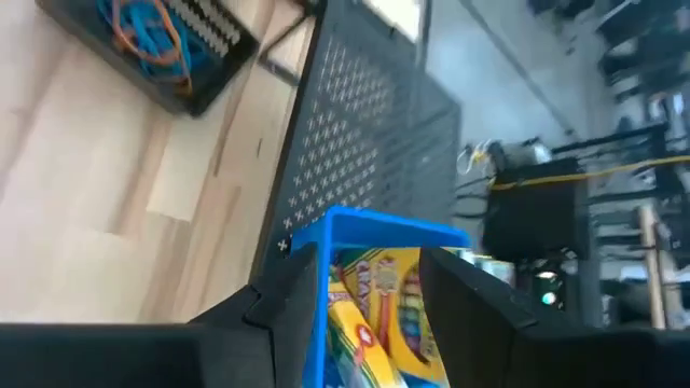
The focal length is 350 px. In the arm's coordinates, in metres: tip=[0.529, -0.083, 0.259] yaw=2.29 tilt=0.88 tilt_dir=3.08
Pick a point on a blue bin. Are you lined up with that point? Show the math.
Blue bin: at (350, 227)
Where the gripper would land, going straight down: (158, 264)
Offset right in the image ≈ 0.071 m
Offset up in the image ≈ 0.023 m
Image right, in the arm's axes = (cos(yaw), sin(yaw)) = (cos(2.29), sin(2.29)) = (-0.659, 0.752)
Image up, in the arm's axes = (-sin(yaw), cos(yaw)) = (-0.752, -0.659)
Move = offset right × image right + offset up × image up = 0.071 × (-0.659, 0.752) + 0.023 × (-0.752, -0.659) = (-0.064, 0.038) m
Goal = tip + move = (0.529, -0.083) + (-0.064, 0.038) = (0.465, -0.045) m
Distance to move = √((-0.064)² + 0.038²) = 0.074 m
Lined up (within 0.02 m)? 0.074 ≥ 0.02, so no
